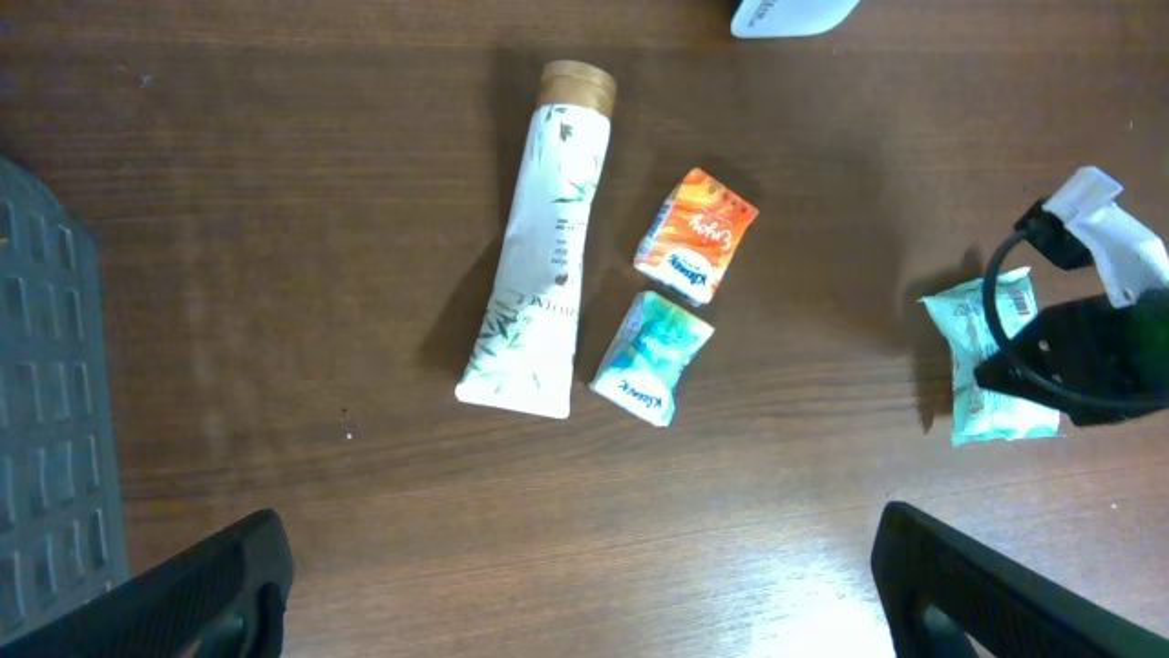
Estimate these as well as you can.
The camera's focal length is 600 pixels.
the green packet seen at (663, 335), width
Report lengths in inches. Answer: roughly 1.8 in
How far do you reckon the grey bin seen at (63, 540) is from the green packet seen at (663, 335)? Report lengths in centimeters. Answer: roughly 31.4 cm
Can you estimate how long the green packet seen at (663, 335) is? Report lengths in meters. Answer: roughly 0.070 m
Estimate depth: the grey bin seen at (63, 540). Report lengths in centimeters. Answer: roughly 26.3 cm
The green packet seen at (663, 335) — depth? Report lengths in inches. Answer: roughly 14.4 in
